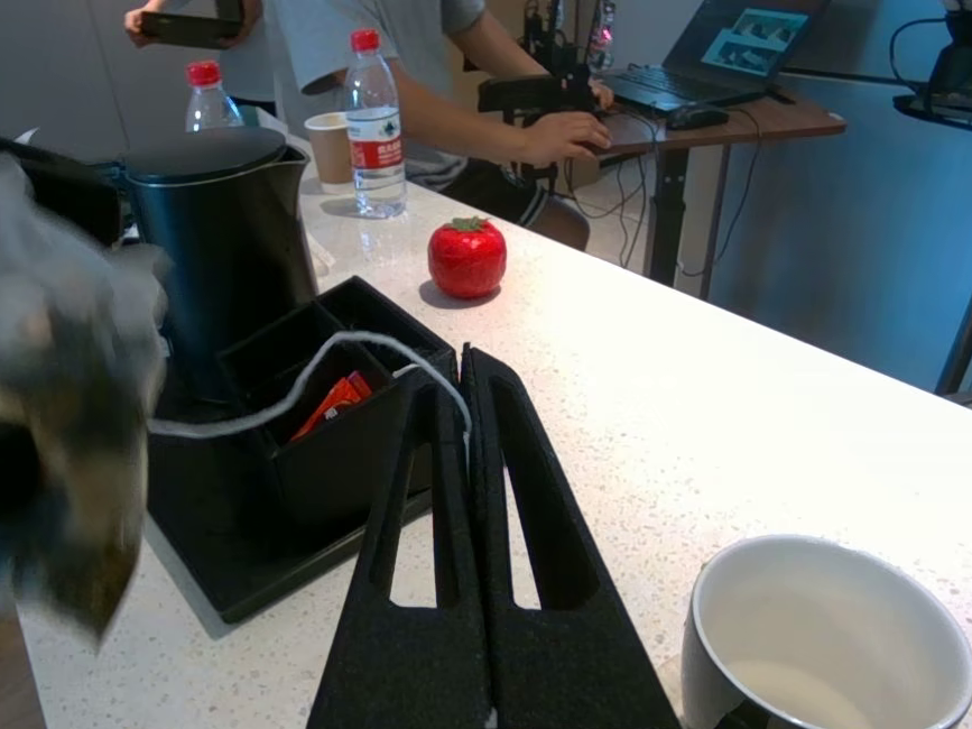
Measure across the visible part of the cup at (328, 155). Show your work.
Physical size: about 9.6 cm
Edges: (324, 113), (332, 183)
Apparent size = sqrt((332 - 324)^2 + (183 - 113)^2) = 70 px
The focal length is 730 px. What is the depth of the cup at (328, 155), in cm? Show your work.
Distance from the camera = focal length * physical size / apparent size = 730 * 9.6 / 70 = 100.1 cm
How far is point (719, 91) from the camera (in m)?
1.361
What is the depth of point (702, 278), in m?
1.881
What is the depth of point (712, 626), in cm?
29.7
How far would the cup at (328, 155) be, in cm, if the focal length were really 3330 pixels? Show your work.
Distance from the camera = focal length * physical size / apparent size = 3330 * 9.6 / 70 = 456.7 cm
